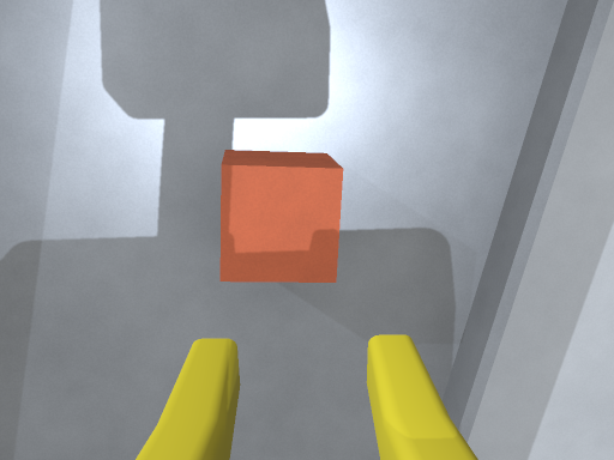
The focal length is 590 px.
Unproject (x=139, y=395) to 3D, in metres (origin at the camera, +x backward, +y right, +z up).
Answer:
(-0.257, -0.073, -0.073)

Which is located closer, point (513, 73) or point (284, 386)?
point (513, 73)

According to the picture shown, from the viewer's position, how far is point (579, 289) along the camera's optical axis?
0.269 m

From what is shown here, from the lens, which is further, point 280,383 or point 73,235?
point 280,383

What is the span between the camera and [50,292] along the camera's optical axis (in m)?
0.241

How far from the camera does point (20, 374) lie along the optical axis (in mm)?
248

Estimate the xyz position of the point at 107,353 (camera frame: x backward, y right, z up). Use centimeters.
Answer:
(-25.0, -8.5, -5.3)

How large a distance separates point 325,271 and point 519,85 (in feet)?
0.372

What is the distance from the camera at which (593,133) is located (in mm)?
251

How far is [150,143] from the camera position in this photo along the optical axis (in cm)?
23.0

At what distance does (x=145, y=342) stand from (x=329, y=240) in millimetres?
100

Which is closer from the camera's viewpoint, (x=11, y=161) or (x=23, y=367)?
(x=11, y=161)

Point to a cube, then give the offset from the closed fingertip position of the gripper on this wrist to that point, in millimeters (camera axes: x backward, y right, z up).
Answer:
(280, 217), offset (-100, -9, 28)

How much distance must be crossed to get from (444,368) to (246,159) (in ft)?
0.448

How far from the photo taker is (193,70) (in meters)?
0.224

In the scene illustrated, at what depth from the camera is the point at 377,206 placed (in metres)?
0.246

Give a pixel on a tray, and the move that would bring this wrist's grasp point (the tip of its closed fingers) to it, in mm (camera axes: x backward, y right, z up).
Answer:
[145, 204], offset (-135, -64, 34)

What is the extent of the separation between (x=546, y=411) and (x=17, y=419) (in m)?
0.243

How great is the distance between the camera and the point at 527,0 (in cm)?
23.1
